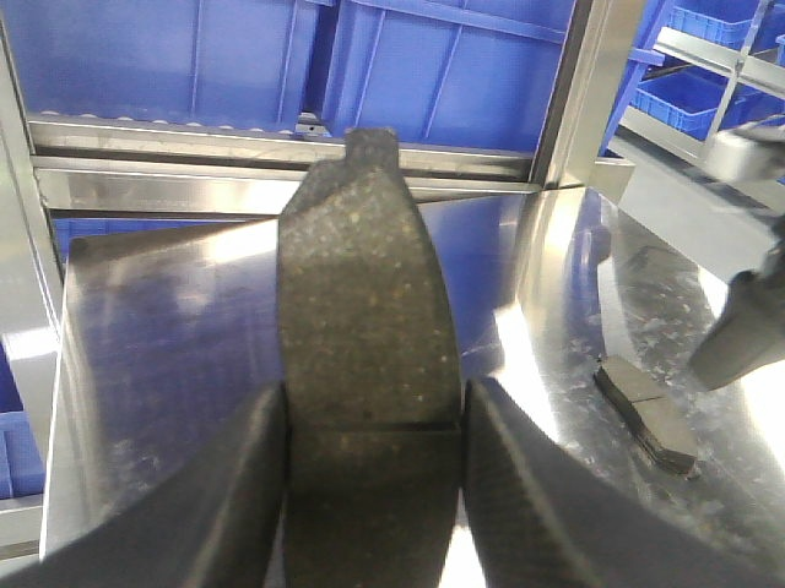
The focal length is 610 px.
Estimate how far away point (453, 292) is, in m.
0.570
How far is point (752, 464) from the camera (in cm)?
42.8
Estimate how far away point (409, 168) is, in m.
0.750
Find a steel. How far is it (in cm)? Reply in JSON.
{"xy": [604, 25], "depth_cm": 68.0}
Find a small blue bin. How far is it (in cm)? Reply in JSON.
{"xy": [209, 61], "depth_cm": 68.6}
